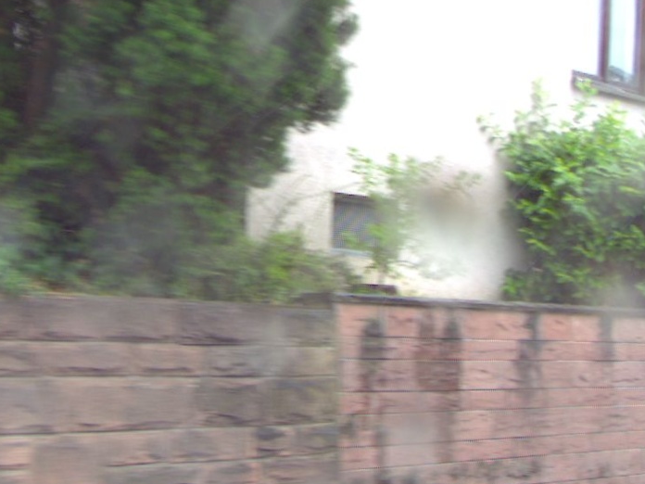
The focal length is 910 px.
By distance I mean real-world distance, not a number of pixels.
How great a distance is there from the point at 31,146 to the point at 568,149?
512 cm

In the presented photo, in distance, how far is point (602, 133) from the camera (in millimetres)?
8970

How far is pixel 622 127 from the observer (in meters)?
9.64

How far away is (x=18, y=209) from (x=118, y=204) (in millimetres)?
529

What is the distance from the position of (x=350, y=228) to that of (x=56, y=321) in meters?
3.69

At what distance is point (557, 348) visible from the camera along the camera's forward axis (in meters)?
6.98

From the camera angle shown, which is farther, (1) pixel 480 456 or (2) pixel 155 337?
(1) pixel 480 456

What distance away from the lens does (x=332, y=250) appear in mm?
7286

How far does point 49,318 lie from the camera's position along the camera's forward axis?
4.35m

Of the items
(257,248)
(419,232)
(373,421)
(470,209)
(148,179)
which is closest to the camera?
(148,179)

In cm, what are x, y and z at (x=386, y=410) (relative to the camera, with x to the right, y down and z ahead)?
(39, 101, 584)

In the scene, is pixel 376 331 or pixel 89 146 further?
pixel 376 331

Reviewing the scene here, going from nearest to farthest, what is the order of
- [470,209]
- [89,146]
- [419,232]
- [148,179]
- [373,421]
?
1. [148,179]
2. [89,146]
3. [373,421]
4. [419,232]
5. [470,209]

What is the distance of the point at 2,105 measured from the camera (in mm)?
4656

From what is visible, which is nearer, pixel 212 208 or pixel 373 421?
pixel 212 208

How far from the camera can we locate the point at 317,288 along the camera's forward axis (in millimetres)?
6002

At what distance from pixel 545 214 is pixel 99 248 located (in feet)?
15.0

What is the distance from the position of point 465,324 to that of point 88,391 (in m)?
2.86

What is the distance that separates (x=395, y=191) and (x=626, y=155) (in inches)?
75.3

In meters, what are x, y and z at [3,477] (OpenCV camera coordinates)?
(-1.46, 1.04, 3.96)

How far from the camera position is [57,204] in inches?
194

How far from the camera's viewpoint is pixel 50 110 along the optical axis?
184 inches

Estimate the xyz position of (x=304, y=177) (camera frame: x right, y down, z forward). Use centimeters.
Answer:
(-16, -47, 716)
